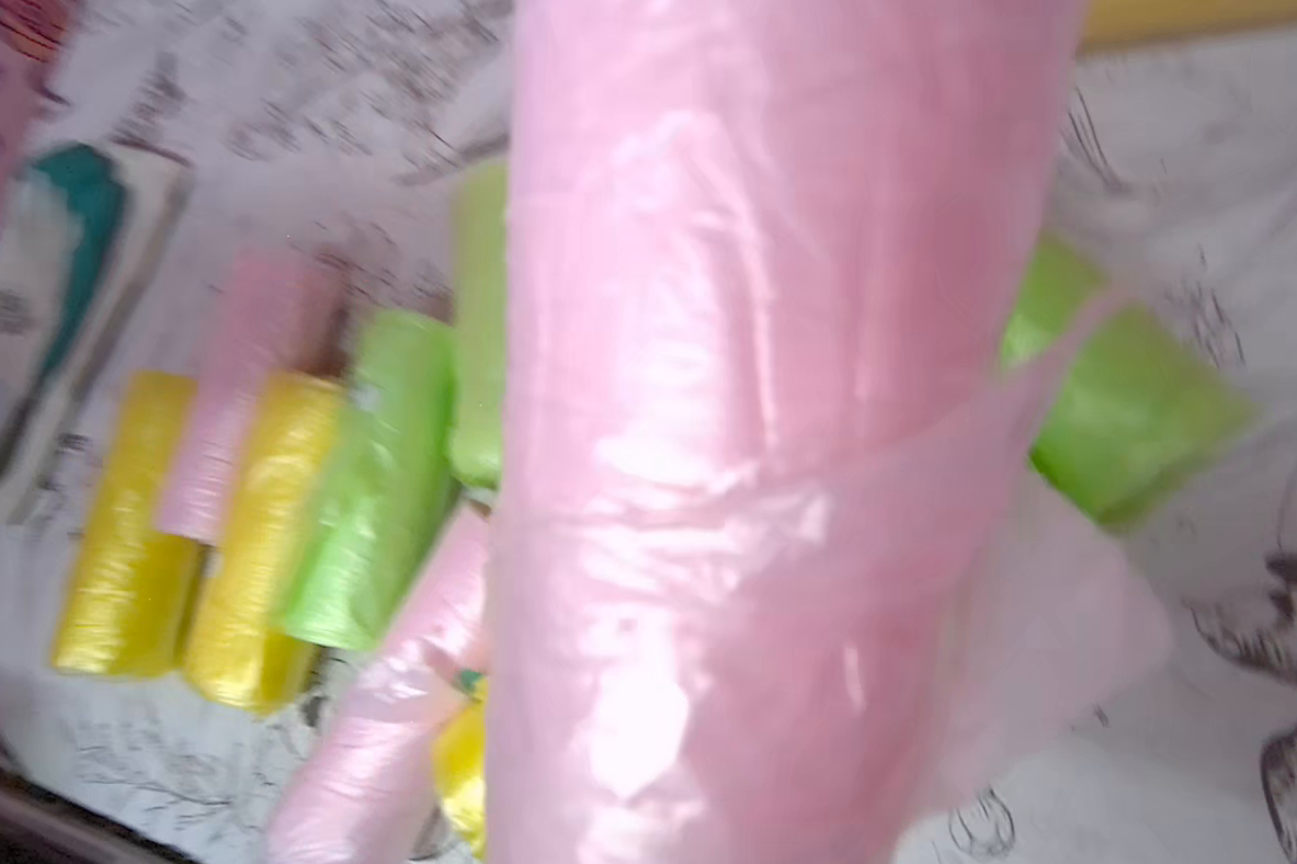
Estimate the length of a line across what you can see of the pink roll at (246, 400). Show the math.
Actual span ≈ 13.4 cm
Edge pixels: (198, 539), (298, 255)
Span in the image = √((298 − 198)² + (539 − 255)²) = 301 px
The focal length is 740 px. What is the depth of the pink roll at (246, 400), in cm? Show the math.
Distance = focal length × actual span / span in the image = 740 × 13.4 / 301 = 32.9 cm
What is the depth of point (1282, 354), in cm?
23.6
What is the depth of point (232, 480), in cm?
34.1
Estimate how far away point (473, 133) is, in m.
0.397
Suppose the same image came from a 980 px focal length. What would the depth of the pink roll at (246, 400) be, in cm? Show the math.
Distance = focal length × actual span / span in the image = 980 × 13.4 / 301 = 43.6 cm
